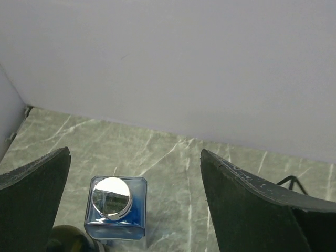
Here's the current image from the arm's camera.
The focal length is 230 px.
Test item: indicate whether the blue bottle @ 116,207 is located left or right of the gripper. Left.
